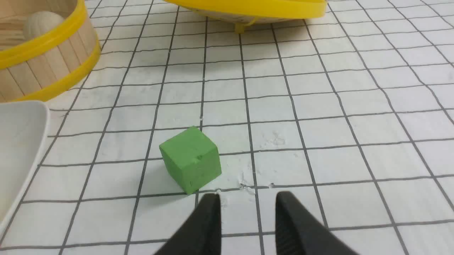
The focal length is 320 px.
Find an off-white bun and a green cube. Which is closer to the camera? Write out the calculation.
Off-white bun: pixel (39, 23), depth ≈ 37.8 cm
Green cube: pixel (191, 159), depth ≈ 24.4 cm
Comparison: 24.4 < 37.8
Closer: green cube
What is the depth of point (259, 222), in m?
0.242
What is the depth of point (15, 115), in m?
0.330
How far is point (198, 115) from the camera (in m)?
0.338
